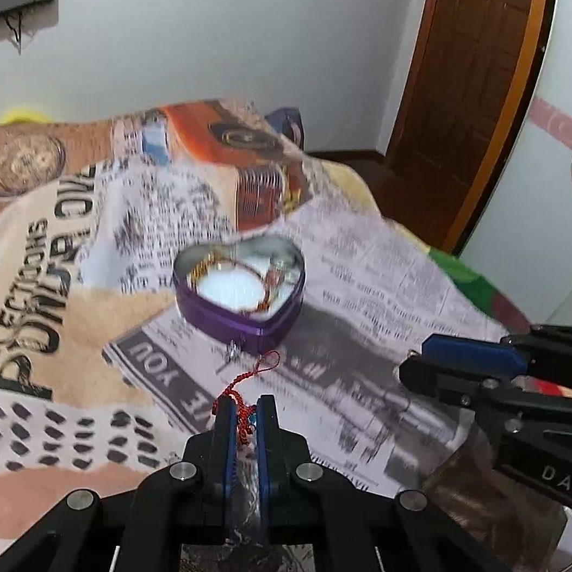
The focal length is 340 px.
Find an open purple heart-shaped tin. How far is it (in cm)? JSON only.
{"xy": [248, 328], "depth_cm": 21.5}
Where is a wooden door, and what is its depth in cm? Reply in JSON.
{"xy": [465, 81], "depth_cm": 113.6}
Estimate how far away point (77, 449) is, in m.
0.148
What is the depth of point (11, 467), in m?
0.125
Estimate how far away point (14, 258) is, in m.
0.259
